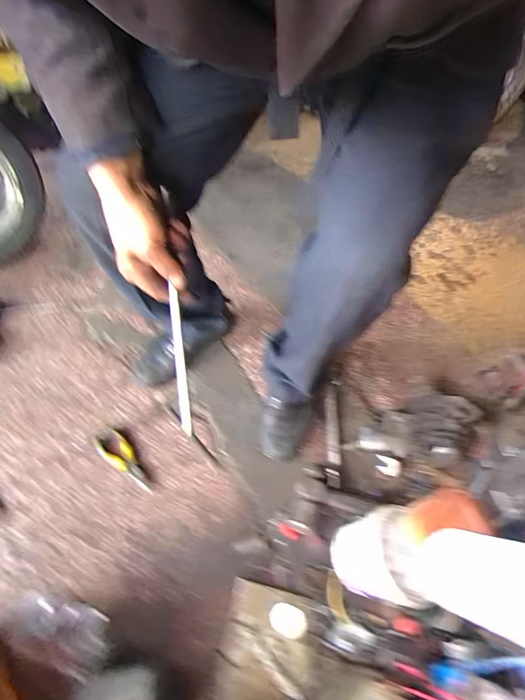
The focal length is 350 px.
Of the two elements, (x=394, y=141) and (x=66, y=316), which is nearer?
(x=394, y=141)

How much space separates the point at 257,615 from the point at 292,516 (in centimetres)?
15.0

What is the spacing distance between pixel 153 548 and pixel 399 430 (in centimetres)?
49.1

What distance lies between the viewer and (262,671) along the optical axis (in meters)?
0.507

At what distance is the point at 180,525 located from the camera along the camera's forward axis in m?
0.621

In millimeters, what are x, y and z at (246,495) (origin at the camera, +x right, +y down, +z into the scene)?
(-32, 281, 679)

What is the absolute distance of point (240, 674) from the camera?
503 mm

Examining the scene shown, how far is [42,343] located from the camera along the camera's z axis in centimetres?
86.4

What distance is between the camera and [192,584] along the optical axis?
57.7 cm

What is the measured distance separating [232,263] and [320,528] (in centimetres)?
75.5

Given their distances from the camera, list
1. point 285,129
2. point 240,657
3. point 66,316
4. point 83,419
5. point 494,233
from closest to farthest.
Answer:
point 285,129, point 240,657, point 83,419, point 66,316, point 494,233

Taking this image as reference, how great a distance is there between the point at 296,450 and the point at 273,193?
0.980 metres

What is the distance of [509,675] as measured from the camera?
0.375 m

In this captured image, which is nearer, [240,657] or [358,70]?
[358,70]

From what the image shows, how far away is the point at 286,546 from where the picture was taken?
597 mm

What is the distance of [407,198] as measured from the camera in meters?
0.347

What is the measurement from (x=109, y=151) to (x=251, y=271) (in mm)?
766

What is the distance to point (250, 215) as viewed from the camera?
1201 mm

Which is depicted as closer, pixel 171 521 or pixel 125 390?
pixel 171 521

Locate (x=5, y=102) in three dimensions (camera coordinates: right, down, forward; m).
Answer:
(-0.983, -0.944, 1.348)

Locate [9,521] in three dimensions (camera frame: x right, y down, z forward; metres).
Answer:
(-0.445, 0.302, 0.621)

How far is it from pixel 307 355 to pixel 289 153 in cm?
128.6

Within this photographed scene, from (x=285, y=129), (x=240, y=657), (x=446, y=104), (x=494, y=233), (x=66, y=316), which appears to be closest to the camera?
(x=446, y=104)
